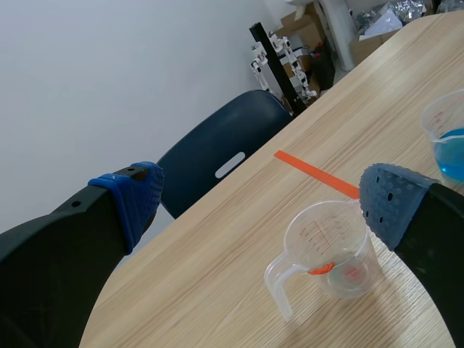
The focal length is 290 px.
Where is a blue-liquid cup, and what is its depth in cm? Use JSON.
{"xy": [442, 119], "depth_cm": 36.7}
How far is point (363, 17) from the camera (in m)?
2.161
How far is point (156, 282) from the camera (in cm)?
53.2
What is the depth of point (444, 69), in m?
0.529
